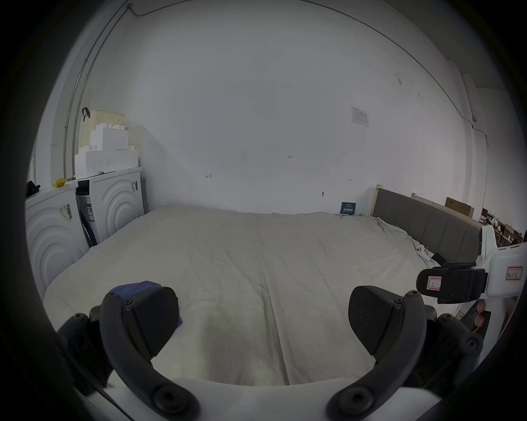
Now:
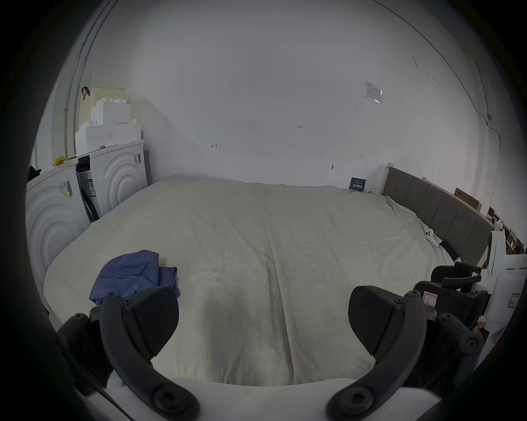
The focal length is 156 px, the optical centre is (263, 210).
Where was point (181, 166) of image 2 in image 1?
[176, 195]
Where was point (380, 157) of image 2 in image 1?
[368, 180]
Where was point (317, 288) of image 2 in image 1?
[310, 313]
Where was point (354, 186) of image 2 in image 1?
[344, 210]
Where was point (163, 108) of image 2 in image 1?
[159, 137]
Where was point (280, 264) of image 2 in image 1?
[274, 293]
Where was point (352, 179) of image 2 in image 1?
[343, 204]
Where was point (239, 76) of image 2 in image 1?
[232, 108]
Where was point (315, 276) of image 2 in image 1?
[307, 302]
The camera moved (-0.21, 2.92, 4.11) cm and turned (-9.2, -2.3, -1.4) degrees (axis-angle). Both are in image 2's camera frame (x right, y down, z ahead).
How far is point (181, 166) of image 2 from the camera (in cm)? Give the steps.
Same point in image 1: (176, 195)
Lens distortion: too large to triangulate
Estimated depth ~ 115.7 cm
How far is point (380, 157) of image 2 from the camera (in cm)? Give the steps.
Same point in image 1: (368, 180)
Lens distortion: too large to triangulate
Estimated depth ~ 117.1 cm
